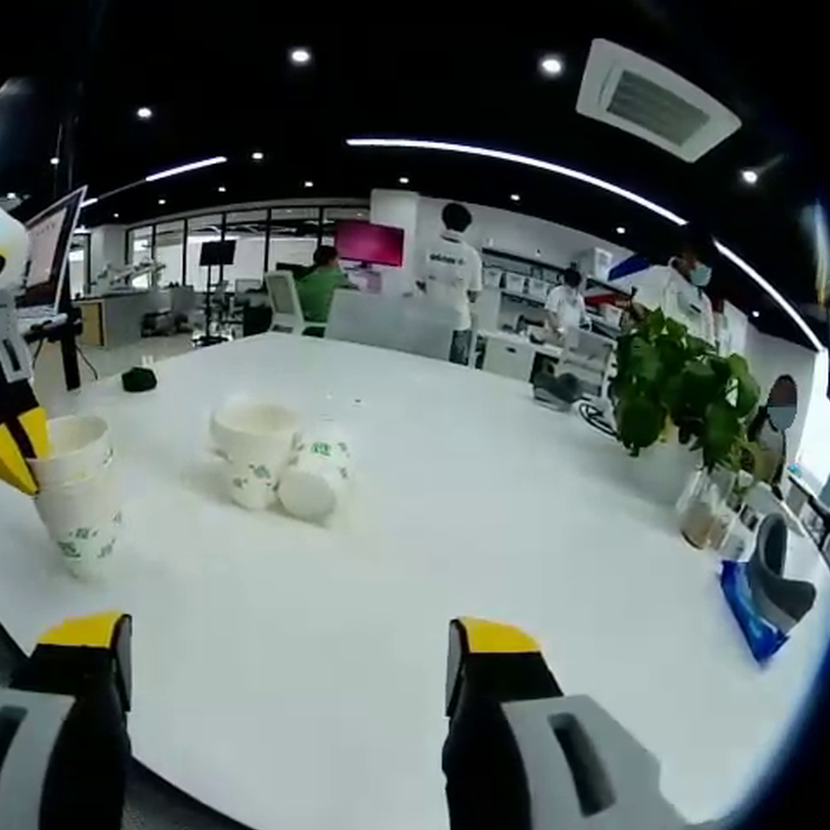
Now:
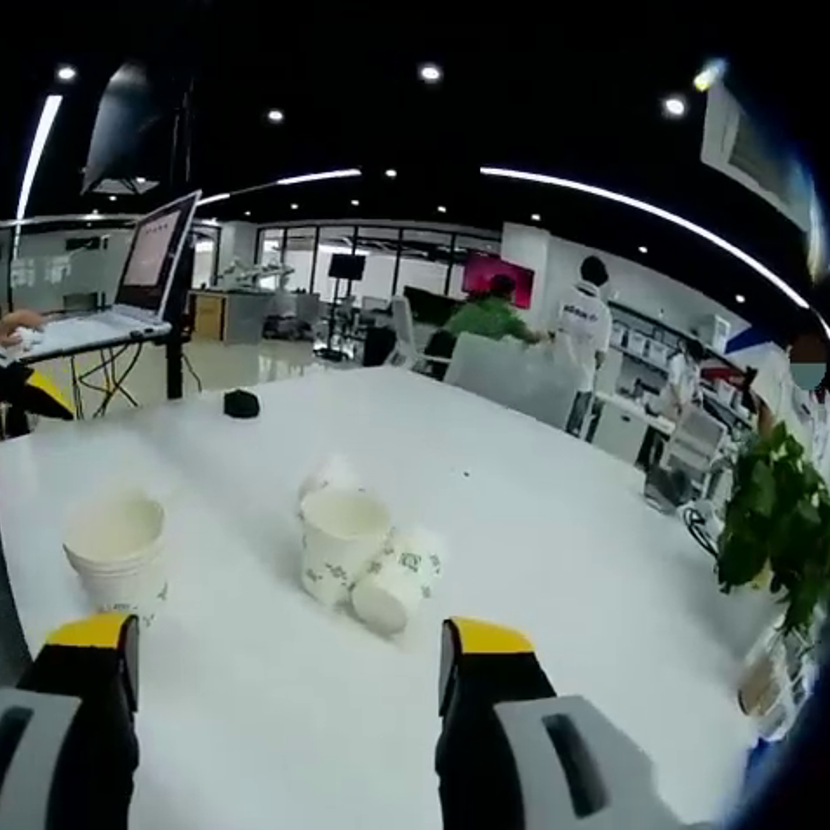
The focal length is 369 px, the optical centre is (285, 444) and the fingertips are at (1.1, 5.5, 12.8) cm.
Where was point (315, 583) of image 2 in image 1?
[243, 490]
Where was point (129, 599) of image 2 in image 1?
[89, 522]
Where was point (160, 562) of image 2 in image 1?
[110, 491]
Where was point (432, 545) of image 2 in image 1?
[338, 436]
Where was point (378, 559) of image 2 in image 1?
[293, 456]
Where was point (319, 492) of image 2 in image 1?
[231, 409]
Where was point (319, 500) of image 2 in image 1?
[233, 410]
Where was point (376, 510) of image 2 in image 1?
[286, 412]
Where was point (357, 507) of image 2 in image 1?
[269, 410]
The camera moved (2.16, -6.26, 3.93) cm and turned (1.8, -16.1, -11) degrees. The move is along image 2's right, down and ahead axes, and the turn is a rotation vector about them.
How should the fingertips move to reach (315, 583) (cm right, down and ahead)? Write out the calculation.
In image 1: (243, 490)
Lens distortion: too large to triangulate
Depth by eye: about 29.5 cm
Right of the camera: about 2.6 cm
Down from the camera: about 11.8 cm
From the fingertips = (right, down, depth) - fingertips = (2.6, 11.8, 29.5) - (1.1, 5.5, 12.8) = (1.5, 6.3, 16.7) cm
Between the fingers? no
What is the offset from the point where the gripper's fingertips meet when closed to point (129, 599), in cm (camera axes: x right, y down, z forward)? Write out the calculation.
In image 1: (89, 522)
Lens distortion: too large to triangulate
Depth by eye: about 21.3 cm
Right of the camera: about -10.3 cm
Down from the camera: about 10.3 cm
From the fingertips = (right, down, depth) - fingertips = (-10.3, 10.3, 21.3) - (1.1, 5.5, 12.8) = (-11.4, 4.8, 8.5) cm
Between the fingers? no
